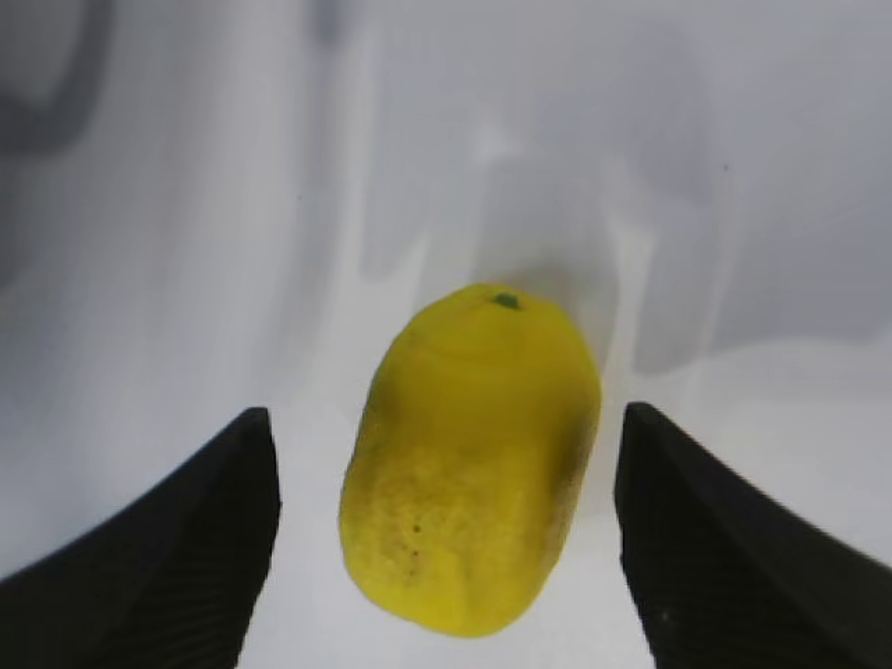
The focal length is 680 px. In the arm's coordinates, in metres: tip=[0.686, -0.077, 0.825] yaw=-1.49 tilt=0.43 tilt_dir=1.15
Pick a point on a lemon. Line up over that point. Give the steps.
Lemon: at (471, 457)
Where the gripper would land: (442, 452)
Error right in the picture ≈ 0.007 m
Error up in the picture ≈ 0.002 m
Picture right, in the arm's axes = (cos(yaw), sin(yaw)) = (cos(-1.49), sin(-1.49)) = (0.081, -0.997)
Picture up, in the arm's axes = (-sin(yaw), cos(yaw)) = (0.997, 0.081)
Move = error right × picture right + error up × picture up = 0.007 × (0.081, -0.997) + 0.002 × (0.997, 0.081) = (0.003, -0.007) m
New position = tip + move = (0.686, -0.077) + (0.003, -0.007) = (0.689, -0.084) m
Distance to move = √(0.003² + (-0.007)²) = 0.008 m
Already lined up (within 0.02 m)? 0.008 < 0.02, so yes
